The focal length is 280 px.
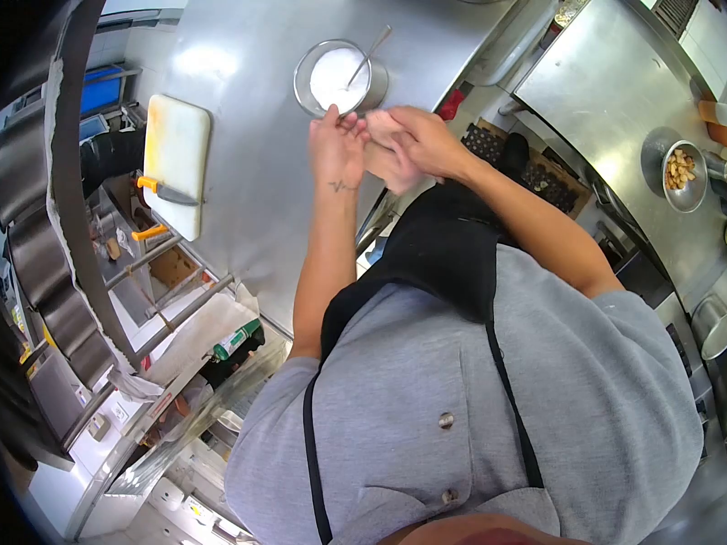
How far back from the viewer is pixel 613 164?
345 millimetres

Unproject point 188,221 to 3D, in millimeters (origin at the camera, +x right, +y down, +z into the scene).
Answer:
(-510, -148, 685)

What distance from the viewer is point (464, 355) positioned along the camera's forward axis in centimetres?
18.4

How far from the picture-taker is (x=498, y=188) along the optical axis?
29.3 centimetres

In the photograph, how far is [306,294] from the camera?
360 mm

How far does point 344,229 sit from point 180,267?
6.626 ft

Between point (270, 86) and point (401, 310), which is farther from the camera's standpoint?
point (270, 86)

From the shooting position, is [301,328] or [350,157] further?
[301,328]

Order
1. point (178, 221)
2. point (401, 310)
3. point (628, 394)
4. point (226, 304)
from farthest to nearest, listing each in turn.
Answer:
point (178, 221)
point (226, 304)
point (401, 310)
point (628, 394)

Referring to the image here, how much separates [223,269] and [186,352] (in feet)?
0.988

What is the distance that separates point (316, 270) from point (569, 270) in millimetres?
312

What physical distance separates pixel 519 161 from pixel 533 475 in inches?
48.34

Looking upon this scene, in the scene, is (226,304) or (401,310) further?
(226,304)

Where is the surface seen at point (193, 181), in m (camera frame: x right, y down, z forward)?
(-0.459, -0.240, 0.616)

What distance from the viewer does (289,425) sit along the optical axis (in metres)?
0.204

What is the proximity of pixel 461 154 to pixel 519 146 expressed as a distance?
0.961m

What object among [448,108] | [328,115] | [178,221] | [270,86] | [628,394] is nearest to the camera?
[628,394]

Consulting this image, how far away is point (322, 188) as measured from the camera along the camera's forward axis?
0.321 meters

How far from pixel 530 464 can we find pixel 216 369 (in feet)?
7.578

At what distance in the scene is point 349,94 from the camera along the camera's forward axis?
354mm

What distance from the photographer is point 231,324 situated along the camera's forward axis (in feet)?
2.038

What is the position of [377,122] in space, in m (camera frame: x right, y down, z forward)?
(0.014, -0.195, 0.325)

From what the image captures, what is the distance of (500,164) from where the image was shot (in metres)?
1.046
